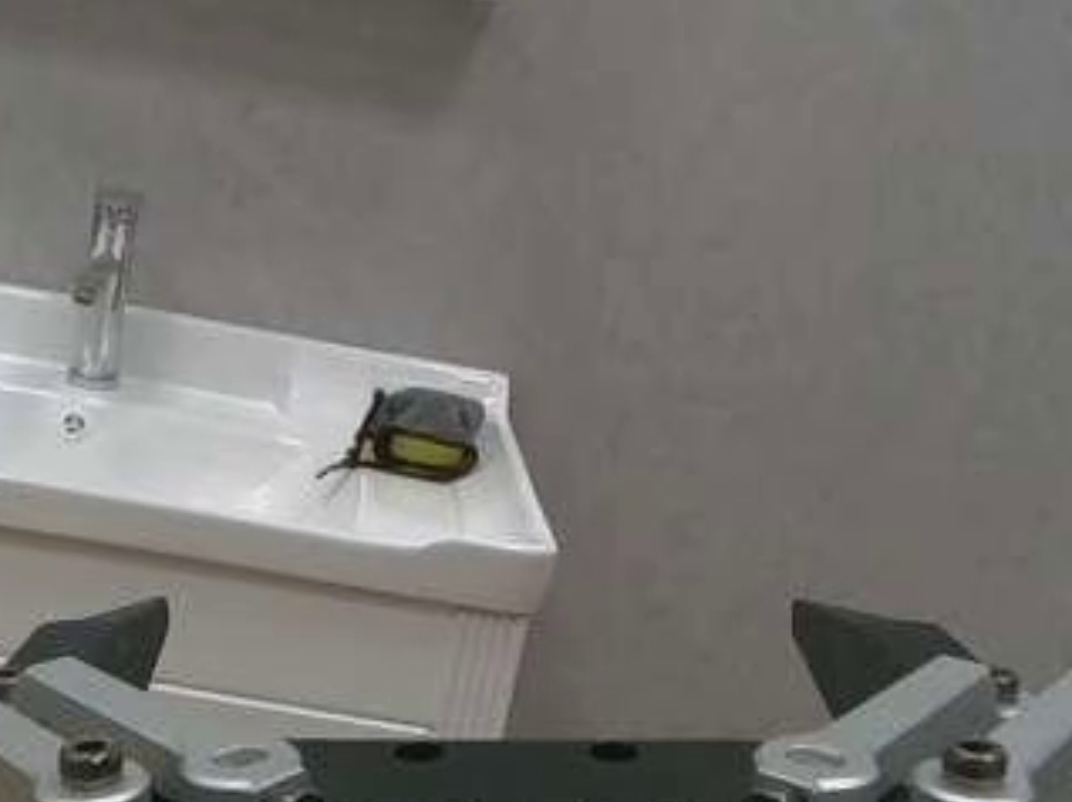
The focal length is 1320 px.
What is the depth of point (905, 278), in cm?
134.6
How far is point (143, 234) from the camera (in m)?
1.323
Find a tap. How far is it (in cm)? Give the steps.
Location: (102, 281)
Endpoints: (88, 384), (114, 187)
Size in the image = sqrt((114 - 88)**2 + (384 - 187)**2) = 199 px
Physical size ~ 19.3 cm
Depth = focal length * physical size / size in the image = 1320 * 19.3 / 199 = 128.0 cm
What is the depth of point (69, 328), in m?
1.308
